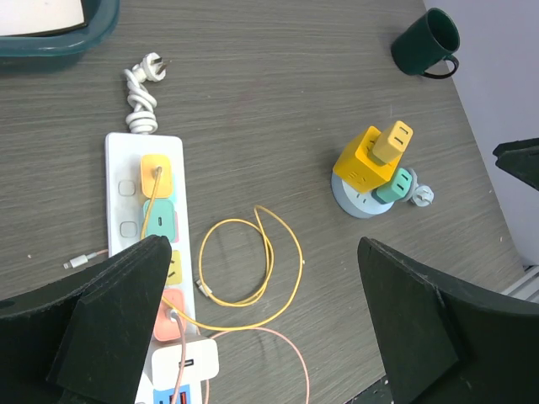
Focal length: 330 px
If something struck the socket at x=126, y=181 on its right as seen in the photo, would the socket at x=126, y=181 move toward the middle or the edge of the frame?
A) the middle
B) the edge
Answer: B
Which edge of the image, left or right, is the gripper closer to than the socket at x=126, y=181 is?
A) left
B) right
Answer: B
